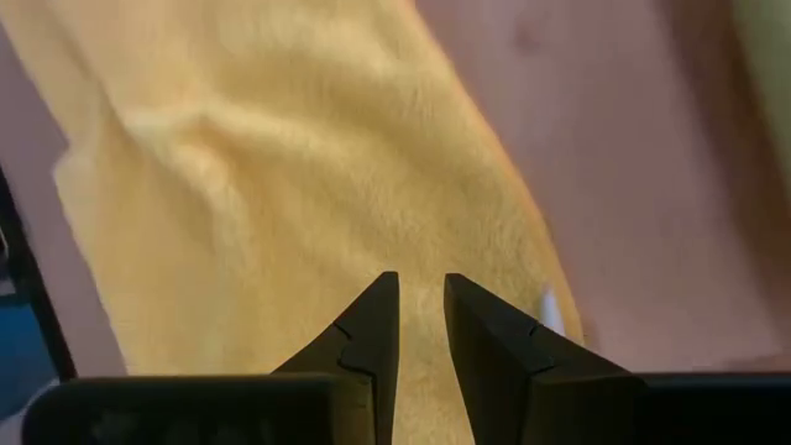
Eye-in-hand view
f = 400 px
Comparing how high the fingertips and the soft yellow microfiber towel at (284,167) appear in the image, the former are lower.
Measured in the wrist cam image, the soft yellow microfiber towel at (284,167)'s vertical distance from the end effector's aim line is 1 in up.
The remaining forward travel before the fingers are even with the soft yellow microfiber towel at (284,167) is 2 in.
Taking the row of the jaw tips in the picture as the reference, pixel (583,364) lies below it.
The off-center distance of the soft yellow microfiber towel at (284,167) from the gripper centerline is 2 in left.
